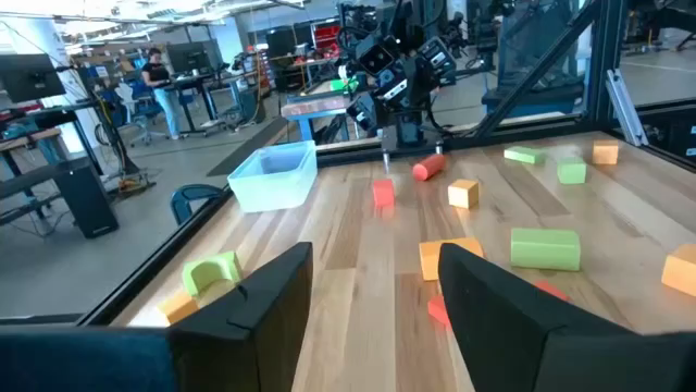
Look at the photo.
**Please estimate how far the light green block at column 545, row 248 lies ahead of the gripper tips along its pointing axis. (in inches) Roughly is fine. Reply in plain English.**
Roughly 8 inches ahead of the tips.

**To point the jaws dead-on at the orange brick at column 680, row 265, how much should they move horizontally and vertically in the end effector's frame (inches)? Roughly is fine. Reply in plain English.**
You'd go 10 inches right and 4 inches down.

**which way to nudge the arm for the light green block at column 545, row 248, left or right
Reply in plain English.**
The answer is right.

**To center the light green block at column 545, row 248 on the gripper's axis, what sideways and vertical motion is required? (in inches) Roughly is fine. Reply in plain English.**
You'd move 7 inches right and 4 inches down.

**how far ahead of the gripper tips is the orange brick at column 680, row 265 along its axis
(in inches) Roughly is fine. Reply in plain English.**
Close to 6 inches.

